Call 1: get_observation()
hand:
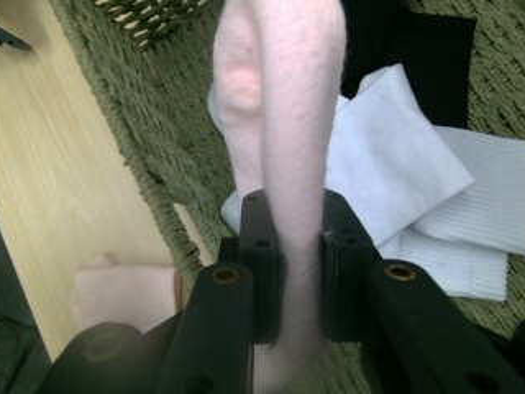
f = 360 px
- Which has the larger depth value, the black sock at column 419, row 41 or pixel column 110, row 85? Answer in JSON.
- {"answer": "black sock at column 419, row 41"}
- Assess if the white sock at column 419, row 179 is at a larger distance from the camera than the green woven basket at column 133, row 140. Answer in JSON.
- {"answer": true}
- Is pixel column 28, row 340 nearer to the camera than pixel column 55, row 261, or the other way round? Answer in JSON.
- {"answer": "pixel column 55, row 261"}
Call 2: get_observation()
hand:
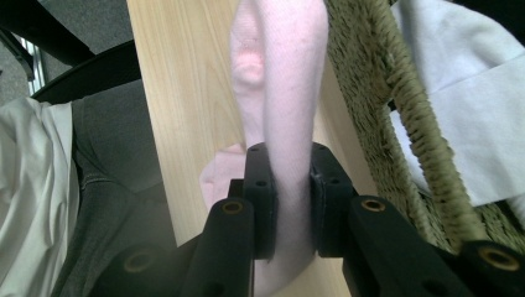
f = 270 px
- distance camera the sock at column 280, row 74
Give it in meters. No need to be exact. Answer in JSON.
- {"answer_m": 0.08}
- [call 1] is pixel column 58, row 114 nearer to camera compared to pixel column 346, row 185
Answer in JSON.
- {"answer": false}
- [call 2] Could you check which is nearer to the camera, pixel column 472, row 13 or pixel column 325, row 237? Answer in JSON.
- {"answer": "pixel column 325, row 237"}
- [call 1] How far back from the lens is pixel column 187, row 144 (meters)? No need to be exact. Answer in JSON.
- {"answer_m": 0.26}
